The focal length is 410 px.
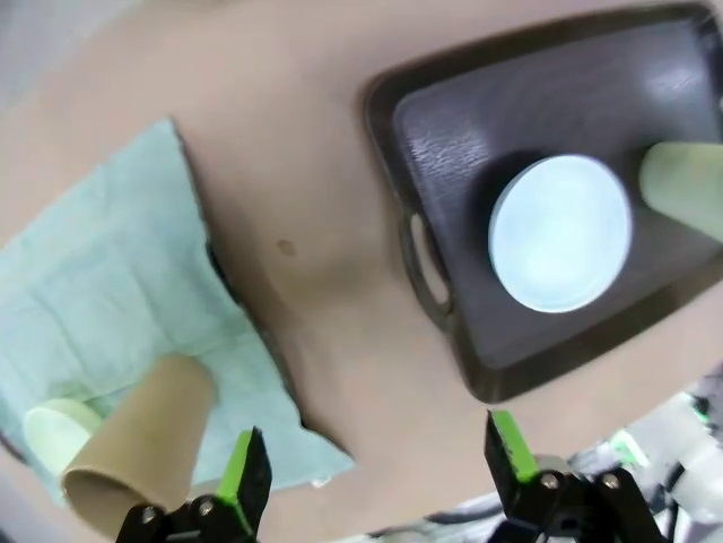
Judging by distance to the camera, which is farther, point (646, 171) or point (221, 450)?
point (221, 450)

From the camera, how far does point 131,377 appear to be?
30.5 centimetres

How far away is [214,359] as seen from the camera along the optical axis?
313 mm

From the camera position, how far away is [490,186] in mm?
290

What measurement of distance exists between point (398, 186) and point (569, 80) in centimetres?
16.6

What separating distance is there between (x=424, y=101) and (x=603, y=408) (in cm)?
35.1

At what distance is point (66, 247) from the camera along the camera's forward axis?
0.259 metres

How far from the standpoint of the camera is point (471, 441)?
0.405 meters

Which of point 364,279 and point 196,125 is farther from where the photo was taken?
point 364,279

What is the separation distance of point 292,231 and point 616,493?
26.7 cm

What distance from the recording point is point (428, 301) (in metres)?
0.315

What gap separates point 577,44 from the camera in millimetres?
256

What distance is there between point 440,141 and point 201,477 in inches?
14.55

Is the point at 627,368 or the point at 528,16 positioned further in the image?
the point at 627,368

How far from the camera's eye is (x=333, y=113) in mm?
275

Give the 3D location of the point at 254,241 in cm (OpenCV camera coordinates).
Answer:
(-7.6, -2.9, 30.1)

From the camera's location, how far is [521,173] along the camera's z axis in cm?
26.4

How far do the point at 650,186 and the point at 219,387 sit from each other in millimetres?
401

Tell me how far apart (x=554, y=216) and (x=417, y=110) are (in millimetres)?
126

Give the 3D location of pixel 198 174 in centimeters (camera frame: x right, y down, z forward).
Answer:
(-11.5, -7.7, 27.7)

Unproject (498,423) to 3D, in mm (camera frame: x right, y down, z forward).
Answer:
(47, 48, 125)
